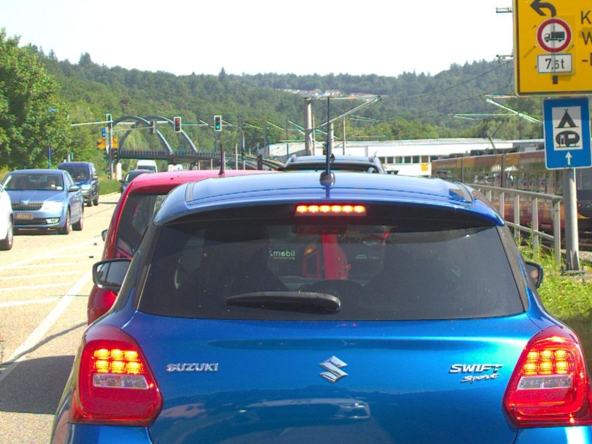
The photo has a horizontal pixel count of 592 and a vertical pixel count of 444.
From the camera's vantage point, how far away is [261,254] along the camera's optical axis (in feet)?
17.7

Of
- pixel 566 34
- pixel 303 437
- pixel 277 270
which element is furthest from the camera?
pixel 566 34

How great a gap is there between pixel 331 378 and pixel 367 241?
1.39 feet

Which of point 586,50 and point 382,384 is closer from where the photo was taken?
point 382,384

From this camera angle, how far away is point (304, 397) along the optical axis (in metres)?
5.27

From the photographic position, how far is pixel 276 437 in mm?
5250

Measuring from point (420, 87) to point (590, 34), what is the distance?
1.86 m

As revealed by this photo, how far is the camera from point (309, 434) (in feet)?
17.2

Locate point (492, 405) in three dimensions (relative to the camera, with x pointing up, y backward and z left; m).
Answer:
(-0.53, -5.27, -0.57)

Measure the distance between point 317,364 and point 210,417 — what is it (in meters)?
0.35

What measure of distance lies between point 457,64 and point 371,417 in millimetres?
14287

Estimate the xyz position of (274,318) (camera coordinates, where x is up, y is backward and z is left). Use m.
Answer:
(-0.29, -5.50, 0.06)

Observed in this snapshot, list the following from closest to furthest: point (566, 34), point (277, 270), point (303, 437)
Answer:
point (303, 437), point (277, 270), point (566, 34)

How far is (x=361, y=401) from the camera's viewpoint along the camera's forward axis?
17.1 ft

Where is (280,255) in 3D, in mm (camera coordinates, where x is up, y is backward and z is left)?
(-110, -5988, 53)

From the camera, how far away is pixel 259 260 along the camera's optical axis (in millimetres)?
5401

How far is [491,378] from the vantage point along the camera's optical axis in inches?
209

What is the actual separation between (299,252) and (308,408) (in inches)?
19.7

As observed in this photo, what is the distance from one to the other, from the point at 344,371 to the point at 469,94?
46.8 ft

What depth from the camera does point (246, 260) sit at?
5427mm

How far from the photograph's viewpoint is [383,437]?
525 centimetres

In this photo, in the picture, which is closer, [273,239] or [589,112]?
[273,239]

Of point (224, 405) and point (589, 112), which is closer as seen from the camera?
point (224, 405)
